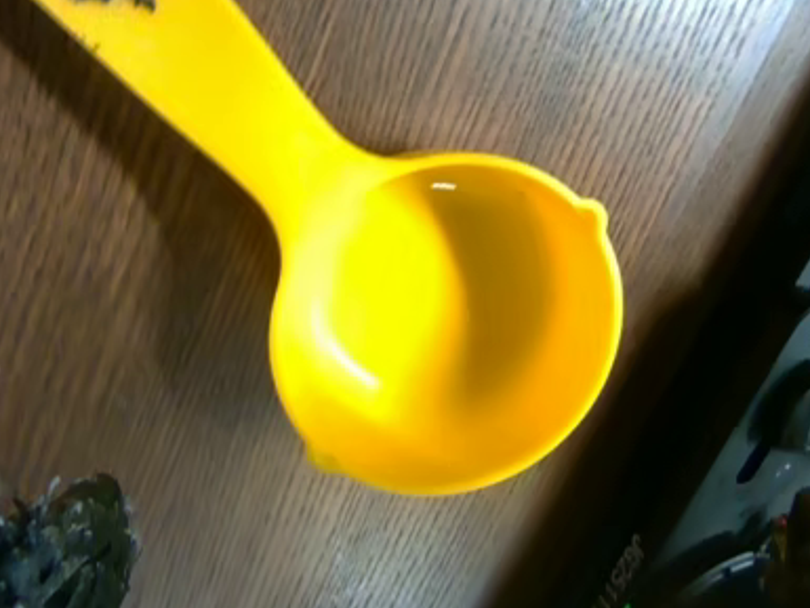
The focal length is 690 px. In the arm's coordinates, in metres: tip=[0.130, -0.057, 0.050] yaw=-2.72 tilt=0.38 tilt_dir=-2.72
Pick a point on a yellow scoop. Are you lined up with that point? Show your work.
Yellow scoop: at (447, 316)
Going straight down, the gripper lands at: (361, 326)
Gap right in the image ≈ 0.019 m
Gap up in the image ≈ -0.001 m
Image right, in the arm's axes = (cos(yaw), sin(yaw)) = (cos(-2.72), sin(-2.72)) = (-0.912, -0.409)
Image up, in the arm's axes = (-sin(yaw), cos(yaw)) = (0.409, -0.912)
Move = gap right · image right + gap up · image up = 0.019 · (-0.912, -0.409) + (-0.001) · (0.409, -0.912) = (-0.018, -0.007) m
Goal = tip + move = (0.130, -0.057) + (-0.018, -0.007) = (0.112, -0.064) m
Length of the move = √((-0.018)² + (-0.007)²) = 0.019 m
Lined up (within 0.02 m)? 0.019 < 0.02, so yes
